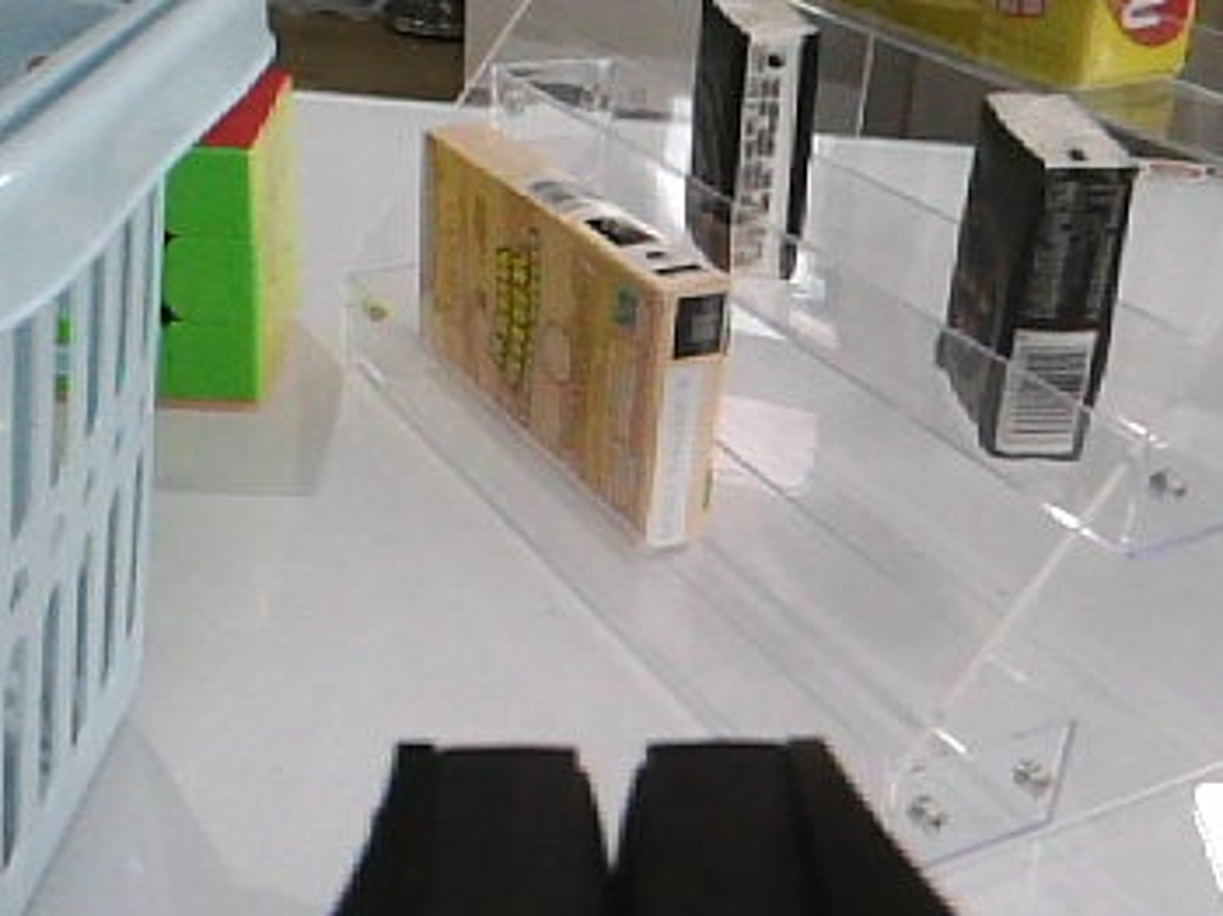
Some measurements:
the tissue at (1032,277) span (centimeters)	8.3
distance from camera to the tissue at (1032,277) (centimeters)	38.3
